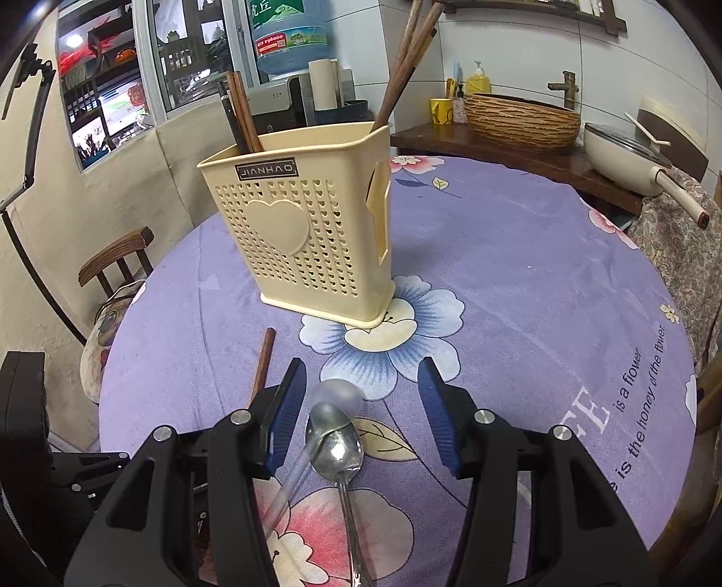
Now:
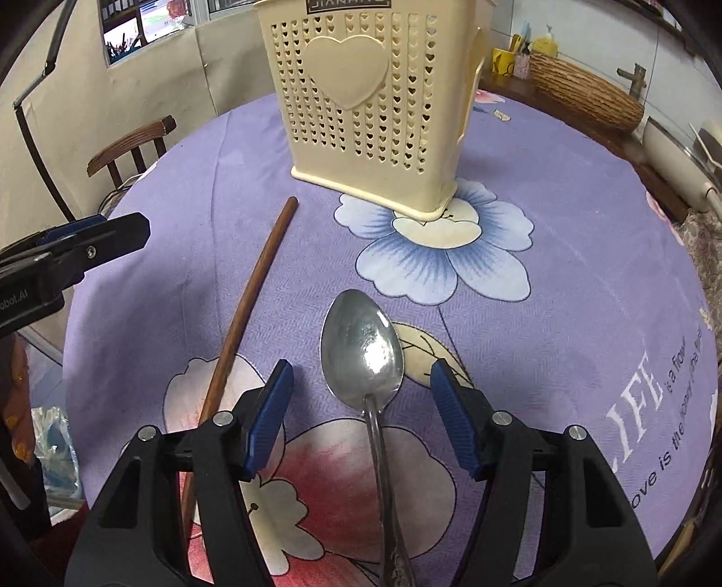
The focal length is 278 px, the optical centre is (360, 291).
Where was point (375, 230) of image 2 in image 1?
[331, 345]
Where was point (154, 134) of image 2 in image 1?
[135, 246]
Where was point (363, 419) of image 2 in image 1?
[337, 488]
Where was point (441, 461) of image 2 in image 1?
[397, 507]
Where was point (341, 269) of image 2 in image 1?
[310, 383]
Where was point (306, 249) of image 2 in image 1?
[282, 369]
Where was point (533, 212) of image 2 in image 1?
[465, 291]
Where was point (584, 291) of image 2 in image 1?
[514, 353]
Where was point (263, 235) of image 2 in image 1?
[248, 360]
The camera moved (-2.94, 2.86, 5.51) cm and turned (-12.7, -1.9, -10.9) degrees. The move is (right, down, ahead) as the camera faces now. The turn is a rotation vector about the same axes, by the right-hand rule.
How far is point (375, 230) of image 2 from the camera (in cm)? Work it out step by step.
In image 1: (331, 345)
Lens distortion: small
Corrected for the turn = (331, 345) rotated by (12.7, 1.9, 10.9) degrees = (337, 278)
Disparity in y = 278 - 230 = 48 px
Pixels from centre = 278 - 291 = -13 px
Depth = (focal length × move down - pixels from centre × move ahead) / disparity = (278 × 2.86 - (-13) × 5.51) / 48 = (795.08 - (-71.63)) / 48 = 866.71 / 48 = 18.1 cm
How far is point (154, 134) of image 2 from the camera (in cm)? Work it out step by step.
In image 1: (135, 246)
Lens distortion: too large to triangulate
Estimated depth ≈ 40.4 cm
